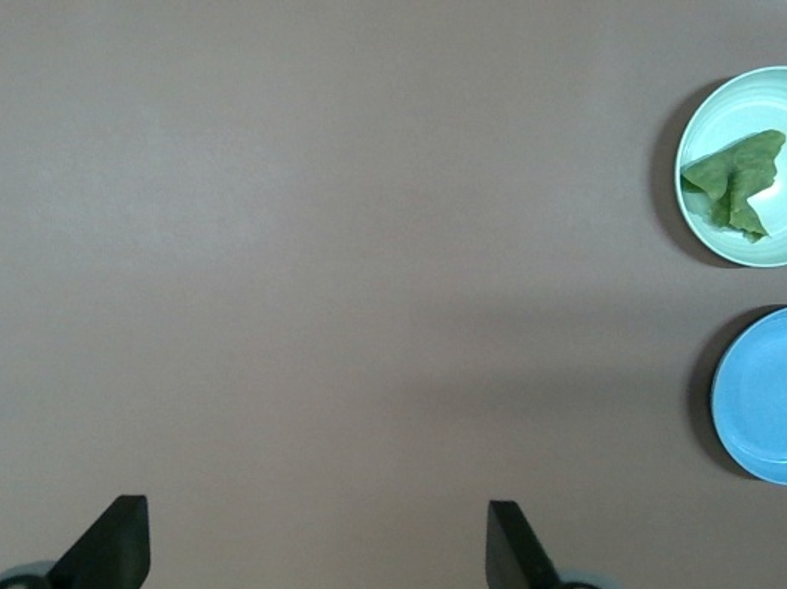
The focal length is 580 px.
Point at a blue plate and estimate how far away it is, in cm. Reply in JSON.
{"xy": [774, 392], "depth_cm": 62.0}
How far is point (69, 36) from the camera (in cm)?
57.3
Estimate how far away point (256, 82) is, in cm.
58.1
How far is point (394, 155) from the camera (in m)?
0.591
